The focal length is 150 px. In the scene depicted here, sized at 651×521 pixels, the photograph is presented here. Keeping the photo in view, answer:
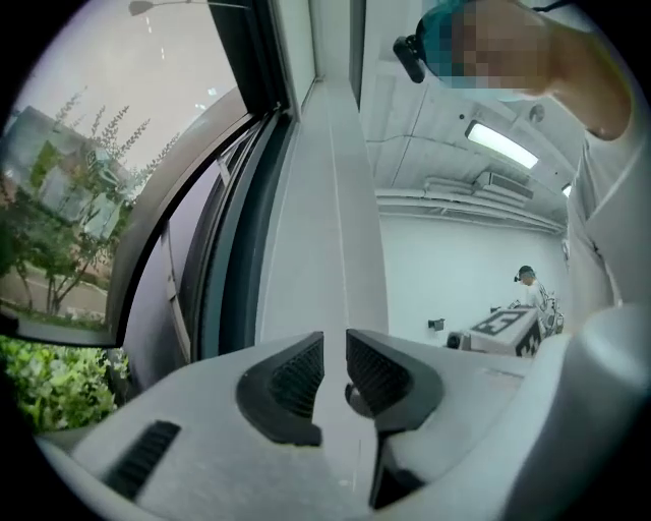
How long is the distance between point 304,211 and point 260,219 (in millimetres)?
91

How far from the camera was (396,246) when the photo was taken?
1840mm

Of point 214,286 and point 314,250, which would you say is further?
point 314,250

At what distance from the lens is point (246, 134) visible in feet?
1.08

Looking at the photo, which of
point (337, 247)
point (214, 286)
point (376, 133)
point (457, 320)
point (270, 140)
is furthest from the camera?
point (457, 320)

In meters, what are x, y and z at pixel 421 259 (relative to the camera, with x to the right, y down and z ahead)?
(1.185, 0.006, 1.774)

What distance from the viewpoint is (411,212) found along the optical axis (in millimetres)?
1863

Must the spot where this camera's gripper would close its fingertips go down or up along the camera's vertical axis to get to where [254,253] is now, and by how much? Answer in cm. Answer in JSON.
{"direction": "up", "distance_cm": 6.3}

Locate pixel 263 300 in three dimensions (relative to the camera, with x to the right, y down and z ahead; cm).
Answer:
(-11.6, 7.5, 26.1)

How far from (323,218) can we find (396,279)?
1665 mm

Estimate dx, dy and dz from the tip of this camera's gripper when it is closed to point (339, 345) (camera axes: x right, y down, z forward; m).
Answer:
(0.010, 0.086, 0.118)

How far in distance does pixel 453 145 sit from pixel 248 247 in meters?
2.12

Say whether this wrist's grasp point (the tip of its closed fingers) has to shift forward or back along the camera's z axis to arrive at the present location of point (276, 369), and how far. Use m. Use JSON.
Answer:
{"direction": "back", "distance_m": 0.051}

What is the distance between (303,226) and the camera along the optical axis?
0.30 meters

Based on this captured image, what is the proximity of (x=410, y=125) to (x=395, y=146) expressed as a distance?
0.27 metres

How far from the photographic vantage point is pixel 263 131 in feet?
0.97

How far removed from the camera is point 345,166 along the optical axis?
1.128 ft

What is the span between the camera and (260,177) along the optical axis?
30.5cm

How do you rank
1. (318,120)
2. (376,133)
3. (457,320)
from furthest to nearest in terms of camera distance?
(457,320), (376,133), (318,120)

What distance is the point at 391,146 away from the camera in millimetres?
1334

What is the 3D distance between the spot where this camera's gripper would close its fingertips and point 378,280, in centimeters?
16.7

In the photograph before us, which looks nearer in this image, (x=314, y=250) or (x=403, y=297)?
(x=314, y=250)

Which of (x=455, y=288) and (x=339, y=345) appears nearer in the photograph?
(x=339, y=345)

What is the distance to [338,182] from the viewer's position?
1.077ft

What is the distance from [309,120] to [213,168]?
1.198 feet

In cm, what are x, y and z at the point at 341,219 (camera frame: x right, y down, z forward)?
(2.6, -8.0, 29.8)

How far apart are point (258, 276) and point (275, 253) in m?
0.05
